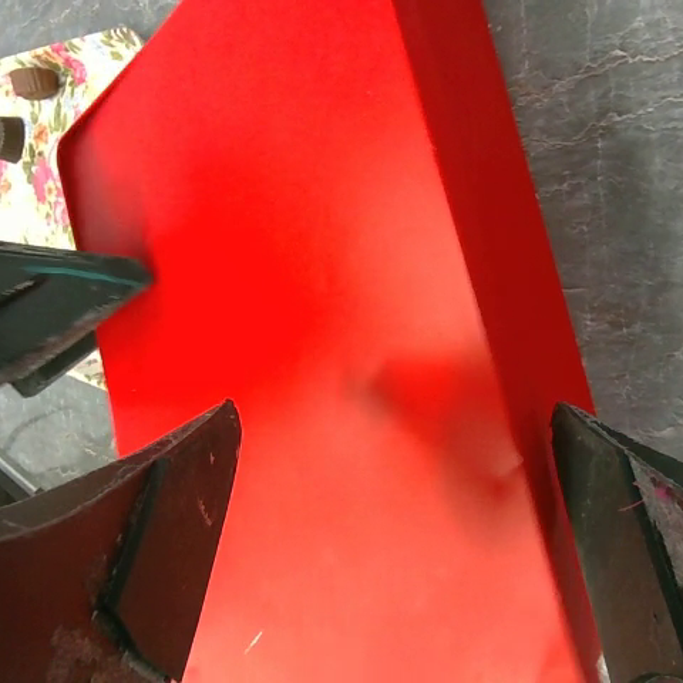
**camera to the flowered tray at x=10, y=202 distance pls
Report lengths in m.**
0.436

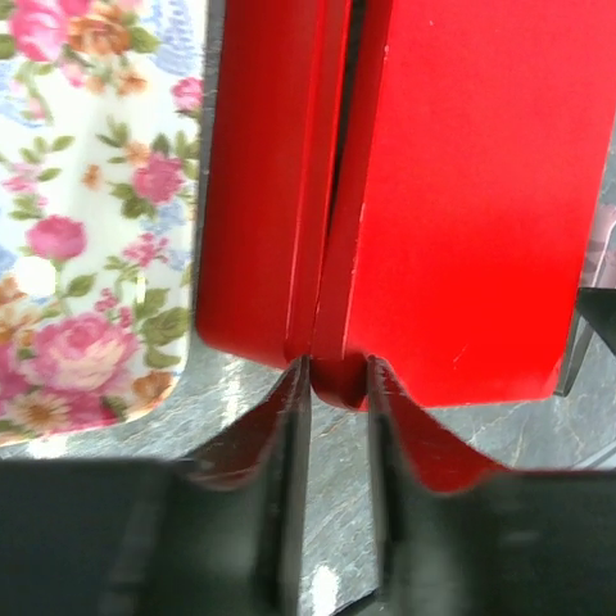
**camera to the flowered tray at x=64, y=103 distance pls
Report lengths in m.**
0.149

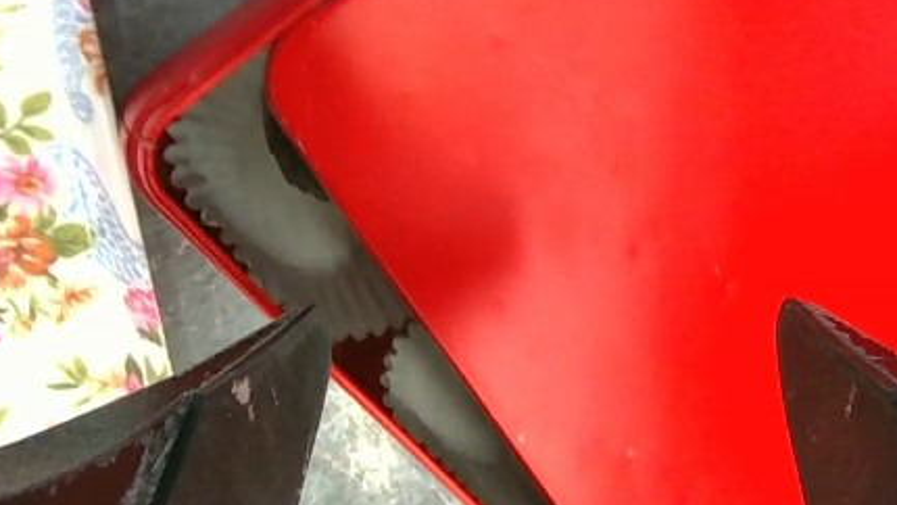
**camera to the flowered tray at x=17, y=293 distance pls
Report lengths in m.**
0.183

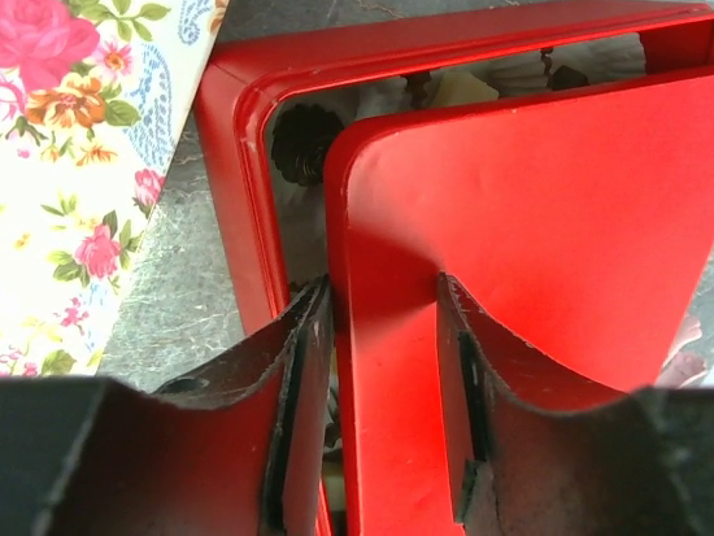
**camera to the flowered tray at x=95, y=9 distance pls
Report lengths in m.**
0.137

